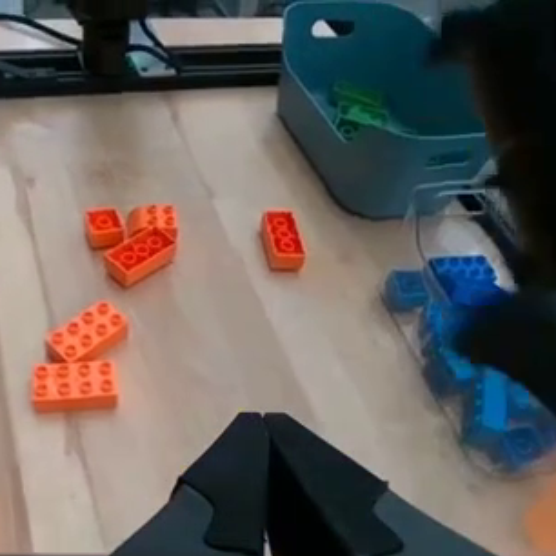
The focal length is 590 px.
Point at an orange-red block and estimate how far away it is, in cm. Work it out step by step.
Position in the image: (142, 255)
Endpoints: (109, 274), (171, 237)
Size in the image = √((171 − 109)² + (274 − 237)²) = 72 px
Actual size ≈ 7.0 cm
Distance = focal length × actual size ÷ size in the image = 590 × 7.0 ÷ 72 = 57.4 cm
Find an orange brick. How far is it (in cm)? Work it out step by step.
Position in the image: (73, 387)
Endpoints: (31, 388), (116, 384)
Size in the image = √((116 − 31)² + (388 − 384)²) = 85 px
Actual size ≈ 6.4 cm
Distance = focal length × actual size ÷ size in the image = 590 × 6.4 ÷ 85 = 44.4 cm
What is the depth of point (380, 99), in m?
0.760
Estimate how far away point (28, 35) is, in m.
0.774
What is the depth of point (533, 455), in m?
0.469
